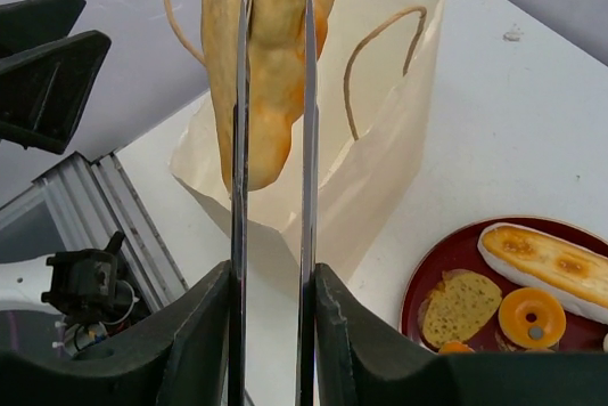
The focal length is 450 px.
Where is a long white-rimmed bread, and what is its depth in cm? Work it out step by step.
Pixel: (597, 289)
Opposite edges: (560, 301), (583, 248)
Span in the image = √((583 − 560)² + (301 − 248)²) = 58 px
Real span ≈ 7.0 cm
Distance from the camera = focal length × real span ÷ span in the image = 450 × 7.0 ÷ 58 = 54.3 cm
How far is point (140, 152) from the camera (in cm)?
78.4
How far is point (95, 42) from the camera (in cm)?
29.2
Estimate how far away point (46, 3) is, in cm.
34.3
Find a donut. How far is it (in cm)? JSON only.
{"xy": [532, 317], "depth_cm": 51.9}
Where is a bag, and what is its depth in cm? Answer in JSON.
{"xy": [385, 21], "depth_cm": 45.1}
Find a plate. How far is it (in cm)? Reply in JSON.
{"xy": [456, 253], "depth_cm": 58.9}
